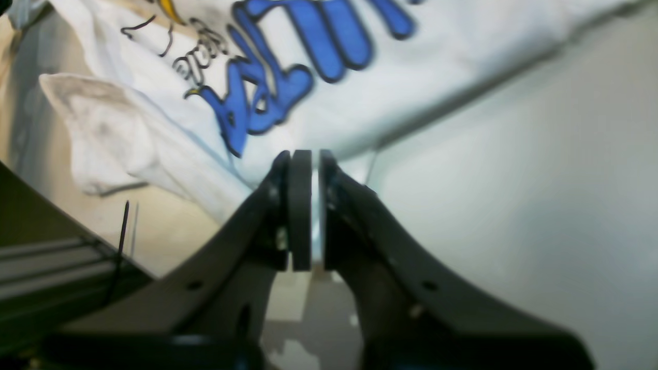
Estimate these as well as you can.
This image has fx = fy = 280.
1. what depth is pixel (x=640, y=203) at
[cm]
15.1 cm
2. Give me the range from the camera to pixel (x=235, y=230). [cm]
7.7 cm
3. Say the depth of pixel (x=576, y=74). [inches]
6.3 in
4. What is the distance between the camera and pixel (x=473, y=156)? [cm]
17.5 cm
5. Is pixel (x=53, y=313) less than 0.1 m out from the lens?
No
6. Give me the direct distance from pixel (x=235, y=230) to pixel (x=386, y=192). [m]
0.130 m
